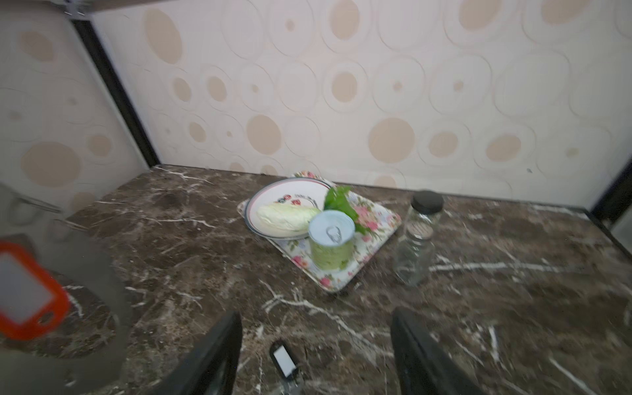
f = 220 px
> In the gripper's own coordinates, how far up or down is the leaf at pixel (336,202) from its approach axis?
9.3 cm down
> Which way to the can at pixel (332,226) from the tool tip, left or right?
right
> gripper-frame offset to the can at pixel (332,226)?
3.0 cm to the right; 11.2 cm down; 23.1 cm forward
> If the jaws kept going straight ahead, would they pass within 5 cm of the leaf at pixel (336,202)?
no
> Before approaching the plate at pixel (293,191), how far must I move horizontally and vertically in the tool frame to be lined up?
4.8 cm to the left; 14.3 cm down
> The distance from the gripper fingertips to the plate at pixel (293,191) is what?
about 44.3 cm
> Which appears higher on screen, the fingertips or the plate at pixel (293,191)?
the plate at pixel (293,191)
